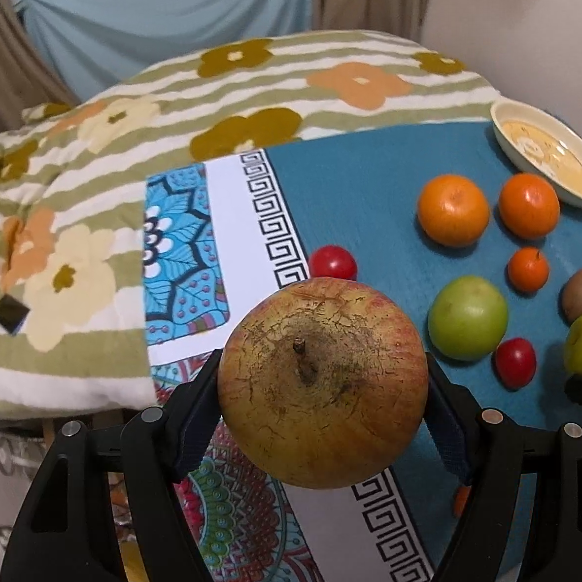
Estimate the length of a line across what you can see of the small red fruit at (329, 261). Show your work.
True size ≈ 3.1 cm
Endpoints: (309, 260), (356, 263)
Size in the image = √((356 - 309)² + (263 - 260)²) = 47 px
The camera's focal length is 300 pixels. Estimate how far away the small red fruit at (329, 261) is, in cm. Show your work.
Distance = focal length × true size / size in the image = 300 × 3.1 / 47 = 19.8 cm
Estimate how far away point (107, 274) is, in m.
0.42
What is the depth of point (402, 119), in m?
0.65
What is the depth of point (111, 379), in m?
0.36
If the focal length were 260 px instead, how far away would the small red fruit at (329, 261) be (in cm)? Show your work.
Distance = focal length × true size / size in the image = 260 × 3.1 / 47 = 17.1 cm
